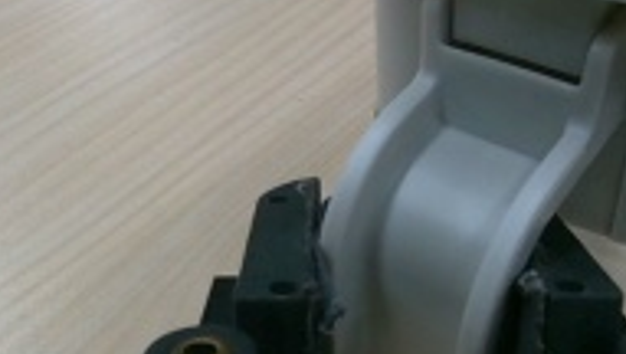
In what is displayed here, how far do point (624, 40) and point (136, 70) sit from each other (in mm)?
231

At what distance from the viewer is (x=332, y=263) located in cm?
7.7

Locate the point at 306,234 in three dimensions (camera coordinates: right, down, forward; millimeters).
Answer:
(-1, 7, 86)

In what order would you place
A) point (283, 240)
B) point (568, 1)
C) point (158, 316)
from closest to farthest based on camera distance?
point (568, 1)
point (283, 240)
point (158, 316)

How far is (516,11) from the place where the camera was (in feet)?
0.220

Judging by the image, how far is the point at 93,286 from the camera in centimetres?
19.2

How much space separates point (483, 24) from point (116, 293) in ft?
0.476

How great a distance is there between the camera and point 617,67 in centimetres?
6.3

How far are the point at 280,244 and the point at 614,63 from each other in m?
0.042

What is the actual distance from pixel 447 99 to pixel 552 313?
25 mm

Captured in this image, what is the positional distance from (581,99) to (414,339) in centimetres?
3.1

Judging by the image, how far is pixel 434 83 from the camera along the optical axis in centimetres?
7.5

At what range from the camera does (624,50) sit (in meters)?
0.062

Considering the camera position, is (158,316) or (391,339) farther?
(158,316)

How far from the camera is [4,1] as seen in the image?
325mm

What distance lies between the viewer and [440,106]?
7.7 cm

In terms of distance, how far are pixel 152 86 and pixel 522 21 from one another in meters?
0.211

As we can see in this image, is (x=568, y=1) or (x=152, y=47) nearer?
(x=568, y=1)

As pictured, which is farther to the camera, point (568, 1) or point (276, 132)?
point (276, 132)

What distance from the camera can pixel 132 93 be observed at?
0.852 ft

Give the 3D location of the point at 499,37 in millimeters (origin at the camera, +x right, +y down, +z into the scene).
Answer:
(18, -14, 70)

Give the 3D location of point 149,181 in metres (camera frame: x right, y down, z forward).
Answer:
(-0.050, 0.002, 0.222)

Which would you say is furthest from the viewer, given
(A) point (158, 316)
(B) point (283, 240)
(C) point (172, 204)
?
(C) point (172, 204)
